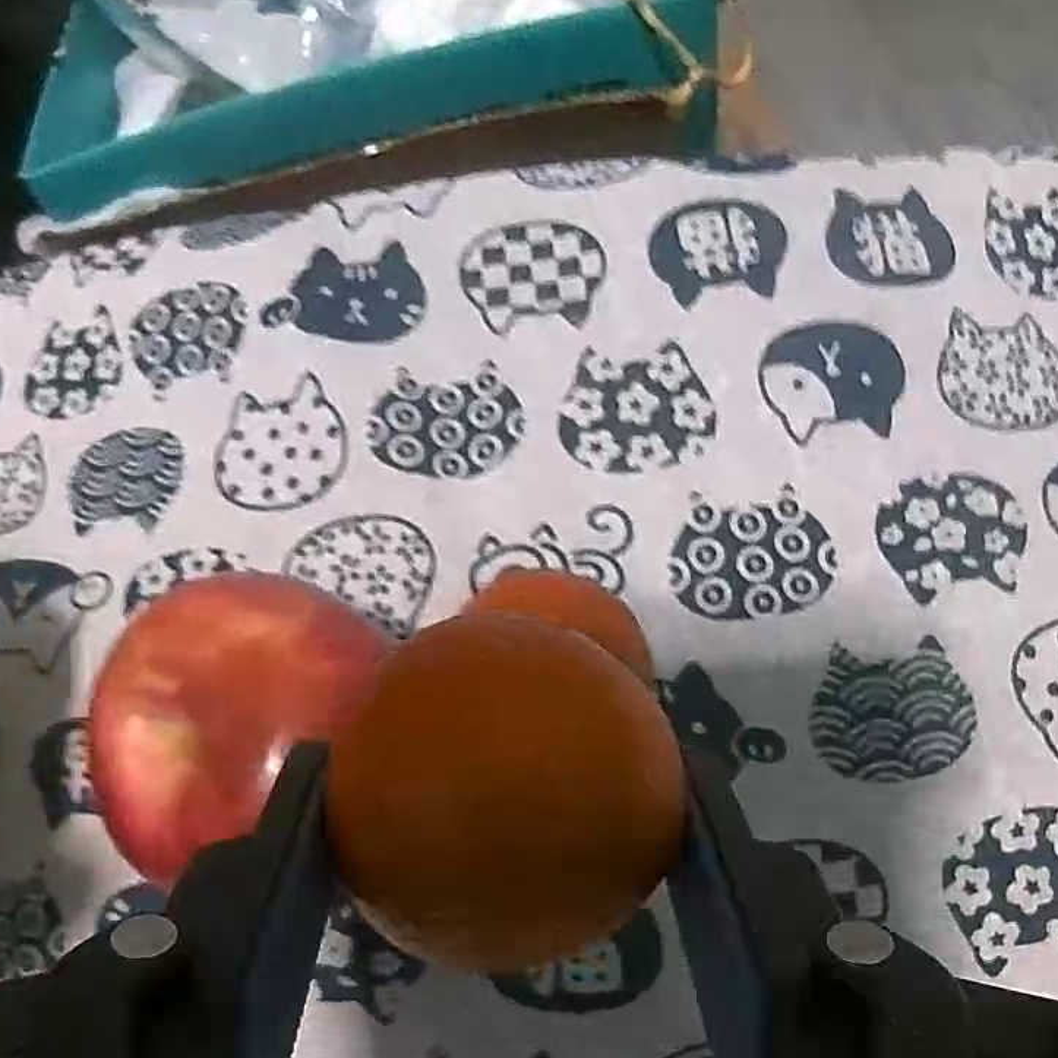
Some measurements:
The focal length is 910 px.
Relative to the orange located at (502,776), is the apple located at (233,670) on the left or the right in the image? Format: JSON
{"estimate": "left"}

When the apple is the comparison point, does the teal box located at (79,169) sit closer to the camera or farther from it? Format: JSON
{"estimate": "farther"}

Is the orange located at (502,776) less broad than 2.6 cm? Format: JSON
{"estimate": false}

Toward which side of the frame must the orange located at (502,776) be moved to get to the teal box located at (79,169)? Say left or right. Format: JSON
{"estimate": "left"}

